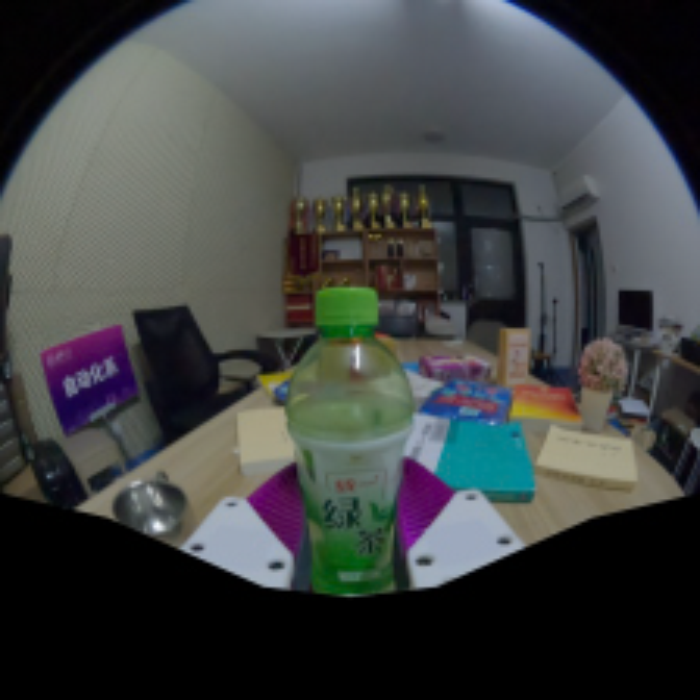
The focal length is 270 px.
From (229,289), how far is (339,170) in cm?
227.2

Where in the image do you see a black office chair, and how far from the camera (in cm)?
(179, 360), 120.9 cm

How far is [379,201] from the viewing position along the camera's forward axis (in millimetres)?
3045

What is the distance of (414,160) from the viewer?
9.492 ft

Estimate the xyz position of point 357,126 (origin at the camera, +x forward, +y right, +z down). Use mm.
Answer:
(2264, 67, -2461)

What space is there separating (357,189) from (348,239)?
0.76 metres

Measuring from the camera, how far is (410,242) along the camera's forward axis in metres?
2.96

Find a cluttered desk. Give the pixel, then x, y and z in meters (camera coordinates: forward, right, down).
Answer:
[204,470], at (0.302, -0.198, 0.164)

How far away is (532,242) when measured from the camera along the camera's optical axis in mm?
2817

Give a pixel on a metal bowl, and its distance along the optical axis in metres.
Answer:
(148,501), 0.154 metres

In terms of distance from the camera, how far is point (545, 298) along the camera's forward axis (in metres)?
2.91

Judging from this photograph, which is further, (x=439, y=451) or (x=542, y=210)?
(x=542, y=210)

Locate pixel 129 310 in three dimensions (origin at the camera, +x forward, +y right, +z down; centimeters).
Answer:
(112.9, -124.2, -21.0)

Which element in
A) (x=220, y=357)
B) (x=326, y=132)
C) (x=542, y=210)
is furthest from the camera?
(x=542, y=210)

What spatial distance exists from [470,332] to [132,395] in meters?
3.18

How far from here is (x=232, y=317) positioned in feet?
7.28

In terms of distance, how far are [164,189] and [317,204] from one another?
2.19 metres

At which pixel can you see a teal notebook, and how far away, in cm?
[489, 464], 28.8 cm

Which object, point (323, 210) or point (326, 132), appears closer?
point (326, 132)

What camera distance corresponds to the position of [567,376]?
2.66m

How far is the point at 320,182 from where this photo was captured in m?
3.16

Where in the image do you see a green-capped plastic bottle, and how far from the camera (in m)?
(348, 445), 0.086 m
